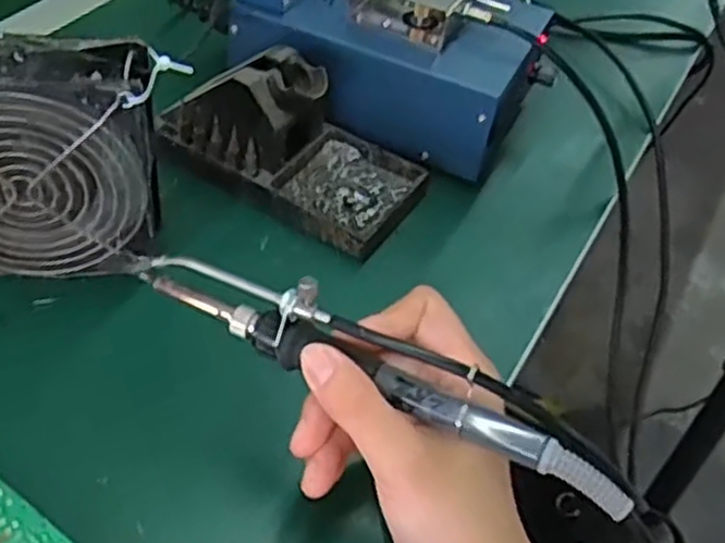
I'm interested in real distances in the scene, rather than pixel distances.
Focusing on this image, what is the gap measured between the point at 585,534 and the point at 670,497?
0.133 m

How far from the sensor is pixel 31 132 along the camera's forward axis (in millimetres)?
345

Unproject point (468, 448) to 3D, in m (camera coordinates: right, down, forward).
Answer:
(0.038, 0.064, 0.302)

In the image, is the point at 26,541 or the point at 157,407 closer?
the point at 26,541

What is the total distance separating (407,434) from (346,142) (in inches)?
9.66

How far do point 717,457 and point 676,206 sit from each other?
1.578ft

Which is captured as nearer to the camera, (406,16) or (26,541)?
(26,541)

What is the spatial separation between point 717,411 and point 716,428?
0.082 feet

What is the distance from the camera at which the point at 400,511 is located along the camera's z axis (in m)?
0.301

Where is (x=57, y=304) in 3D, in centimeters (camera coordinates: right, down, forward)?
(-15.7, 1.7, 40.4)

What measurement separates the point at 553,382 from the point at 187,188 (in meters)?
1.032

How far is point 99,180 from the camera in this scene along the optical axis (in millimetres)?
367

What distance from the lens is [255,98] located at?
43.4 centimetres

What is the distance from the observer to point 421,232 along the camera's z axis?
493 millimetres

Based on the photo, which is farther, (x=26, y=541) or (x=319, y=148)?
(x=319, y=148)

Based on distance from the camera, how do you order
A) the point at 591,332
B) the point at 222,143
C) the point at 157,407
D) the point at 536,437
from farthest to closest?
1. the point at 591,332
2. the point at 222,143
3. the point at 157,407
4. the point at 536,437

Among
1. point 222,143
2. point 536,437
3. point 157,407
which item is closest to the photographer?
point 536,437

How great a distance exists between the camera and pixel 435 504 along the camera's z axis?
0.971 feet

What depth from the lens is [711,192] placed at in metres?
1.567

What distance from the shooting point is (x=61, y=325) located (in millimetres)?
398

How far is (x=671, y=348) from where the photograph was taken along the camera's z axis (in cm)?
146.4

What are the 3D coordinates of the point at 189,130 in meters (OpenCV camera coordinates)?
(-0.102, -0.084, 0.466)

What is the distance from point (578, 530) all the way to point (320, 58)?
795 mm
